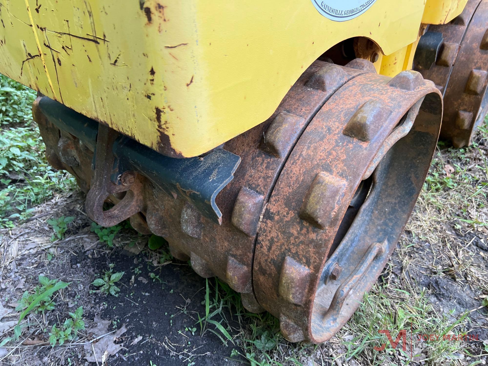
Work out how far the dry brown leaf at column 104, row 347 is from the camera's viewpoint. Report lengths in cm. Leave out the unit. 104.7
